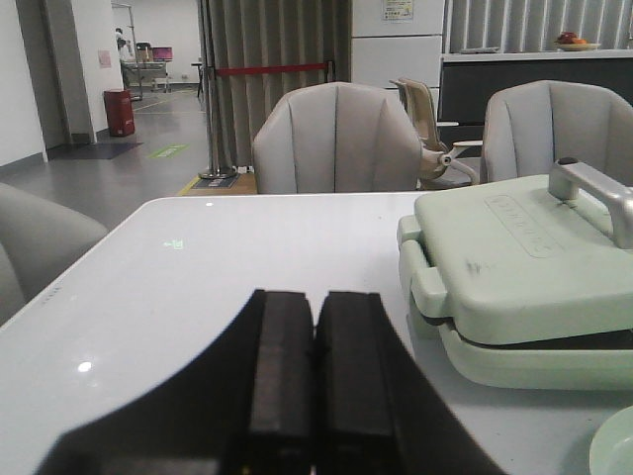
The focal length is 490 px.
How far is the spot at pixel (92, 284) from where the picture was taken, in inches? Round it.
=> approx. 24 inches
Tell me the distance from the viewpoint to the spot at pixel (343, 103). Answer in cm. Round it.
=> approx. 129 centimetres
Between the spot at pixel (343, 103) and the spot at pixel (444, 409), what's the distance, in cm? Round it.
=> approx. 125 centimetres
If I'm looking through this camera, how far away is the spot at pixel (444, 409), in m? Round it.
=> approx. 0.08 metres
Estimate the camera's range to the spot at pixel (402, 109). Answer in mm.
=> approx. 1248 millimetres
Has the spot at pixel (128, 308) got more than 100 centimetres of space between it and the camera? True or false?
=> false
